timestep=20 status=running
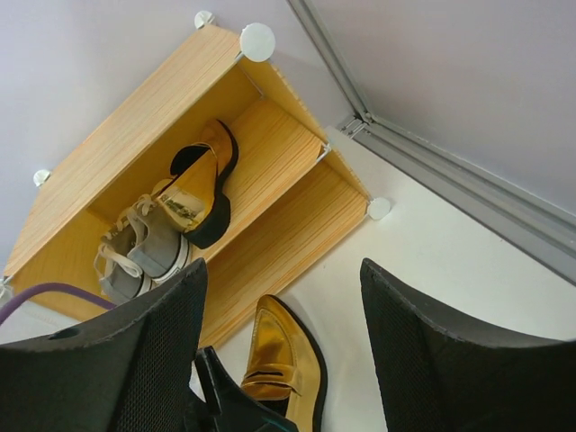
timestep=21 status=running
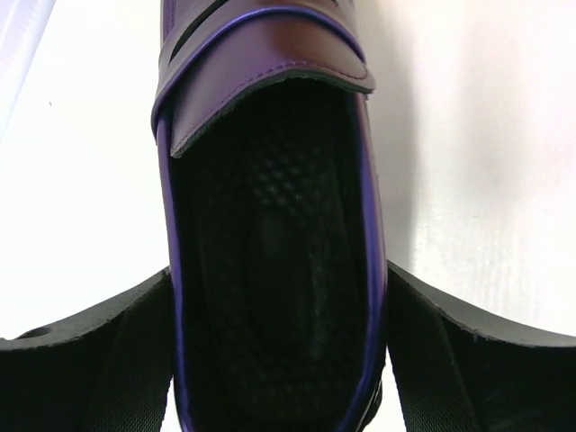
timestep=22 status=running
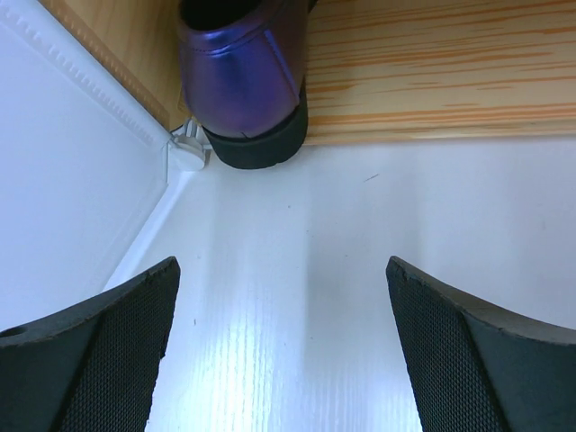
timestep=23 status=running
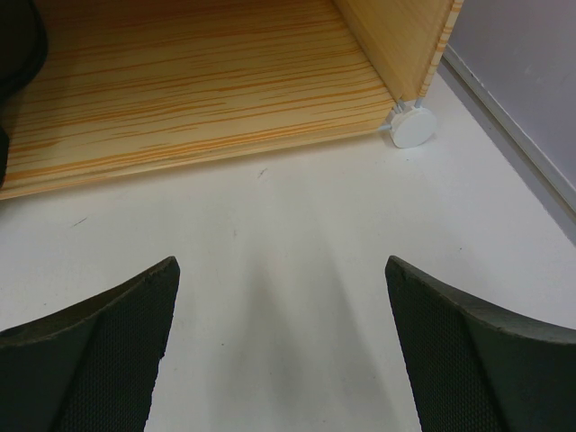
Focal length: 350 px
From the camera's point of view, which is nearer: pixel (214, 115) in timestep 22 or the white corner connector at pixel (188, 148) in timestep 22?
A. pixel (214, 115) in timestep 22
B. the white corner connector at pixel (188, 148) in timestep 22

A. pixel (214, 115) in timestep 22

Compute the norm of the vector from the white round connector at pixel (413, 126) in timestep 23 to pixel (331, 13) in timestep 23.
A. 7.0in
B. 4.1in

A. 7.0in

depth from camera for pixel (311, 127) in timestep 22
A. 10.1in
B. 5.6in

A. 10.1in

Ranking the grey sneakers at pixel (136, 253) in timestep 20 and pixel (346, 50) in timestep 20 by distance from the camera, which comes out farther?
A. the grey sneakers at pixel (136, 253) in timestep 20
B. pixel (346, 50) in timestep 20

B. pixel (346, 50) in timestep 20

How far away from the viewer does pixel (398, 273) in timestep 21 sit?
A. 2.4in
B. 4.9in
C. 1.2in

B. 4.9in

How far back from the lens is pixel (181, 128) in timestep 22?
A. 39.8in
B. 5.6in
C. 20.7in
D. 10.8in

D. 10.8in

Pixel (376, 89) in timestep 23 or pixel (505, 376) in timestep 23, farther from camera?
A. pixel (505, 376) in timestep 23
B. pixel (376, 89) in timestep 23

B. pixel (376, 89) in timestep 23

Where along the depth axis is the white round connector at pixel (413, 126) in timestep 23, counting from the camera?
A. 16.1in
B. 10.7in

B. 10.7in

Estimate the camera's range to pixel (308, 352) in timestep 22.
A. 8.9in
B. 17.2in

A. 8.9in

